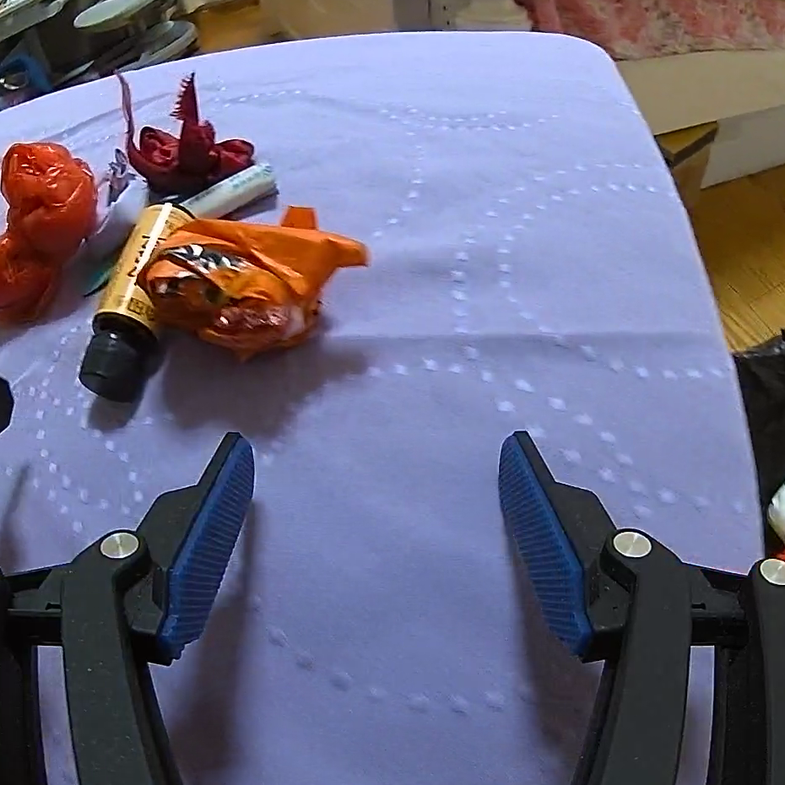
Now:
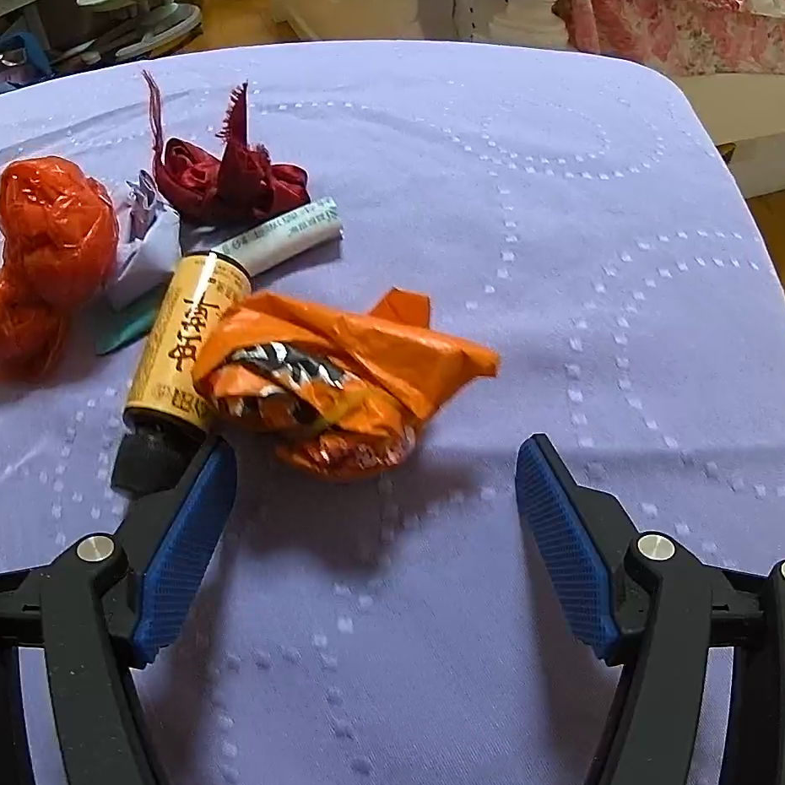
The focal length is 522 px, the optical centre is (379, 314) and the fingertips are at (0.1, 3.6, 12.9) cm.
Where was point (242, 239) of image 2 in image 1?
[196, 197]
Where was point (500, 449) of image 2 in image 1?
[387, 337]
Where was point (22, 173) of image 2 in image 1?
[21, 151]
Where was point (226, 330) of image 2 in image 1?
[161, 243]
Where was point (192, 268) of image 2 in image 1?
[151, 214]
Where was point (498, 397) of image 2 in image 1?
[388, 297]
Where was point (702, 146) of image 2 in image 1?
[616, 97]
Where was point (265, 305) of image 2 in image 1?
[195, 227]
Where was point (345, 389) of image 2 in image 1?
[241, 272]
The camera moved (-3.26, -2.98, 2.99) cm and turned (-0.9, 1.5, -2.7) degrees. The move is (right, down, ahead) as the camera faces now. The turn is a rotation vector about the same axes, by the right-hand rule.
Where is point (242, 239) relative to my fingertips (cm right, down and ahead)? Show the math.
Same point in image 1: (196, 197)
Lens distortion: too large to triangulate
Estimated depth: about 17.0 cm
Right of the camera = (x - centre x) * depth / focal length = (242 - 379) * 17.0 / 522 = -4.5 cm
Down from the camera = (y - centre y) * depth / focal length = (239 - 314) * 17.0 / 522 = -2.4 cm
From the fingertips = (right, down, depth) - fingertips = (-4.5, -2.4, 17.0) - (0.1, 3.6, 12.9) = (-4.6, -6.0, 4.1) cm
Between the fingers? no
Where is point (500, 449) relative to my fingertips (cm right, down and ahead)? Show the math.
Same point in image 1: (387, 337)
Lens distortion: small
Without the rotation = (387, 337) rotated by (0.9, -1.5, 2.7) degrees = (372, 329)
Shift in x = 372 - 500 = -128 px
Pixels from centre = 372 - 379 = -7 px
Depth = (focal length * move right - pixels from centre * move ahead) / shift = (522 * (-3.26) - (-7) * 2.99) / (-128) = (-1701.72 - (-20.93)) / (-128) = -1680.79 / (-128) = 13.1 cm
Right of the camera: about 3.2 cm
Down from the camera: about 3.5 cm
From the fingertips = (right, down, depth) - fingertips = (3.2, 3.5, 13.1) - (0.1, 3.6, 12.9) = (3.1, -0.1, 0.2) cm
Between the fingers? maybe
